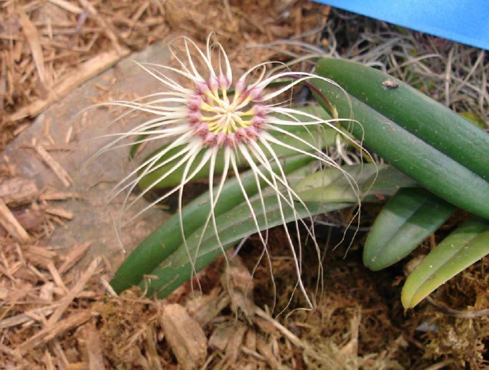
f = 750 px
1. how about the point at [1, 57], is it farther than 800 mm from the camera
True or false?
False.
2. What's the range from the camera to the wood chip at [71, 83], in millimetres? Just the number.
499
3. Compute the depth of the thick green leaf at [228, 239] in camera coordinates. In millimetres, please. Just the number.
400
